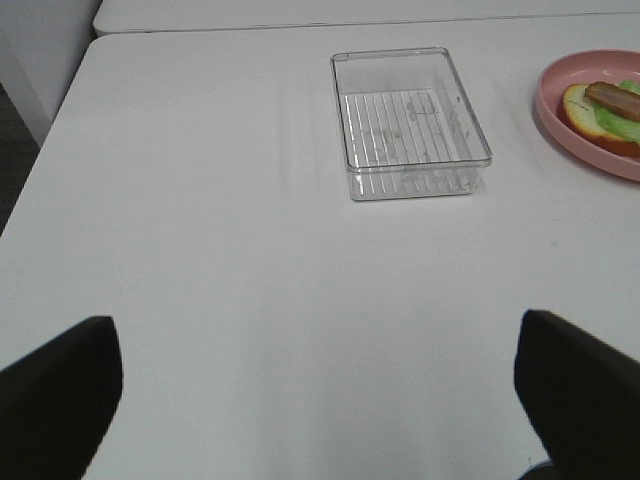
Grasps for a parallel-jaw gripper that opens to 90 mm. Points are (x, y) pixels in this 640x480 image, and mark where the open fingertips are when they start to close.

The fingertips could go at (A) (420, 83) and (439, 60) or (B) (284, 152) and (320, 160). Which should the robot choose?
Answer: A

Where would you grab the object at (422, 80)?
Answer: [[435, 126], [486, 124]]

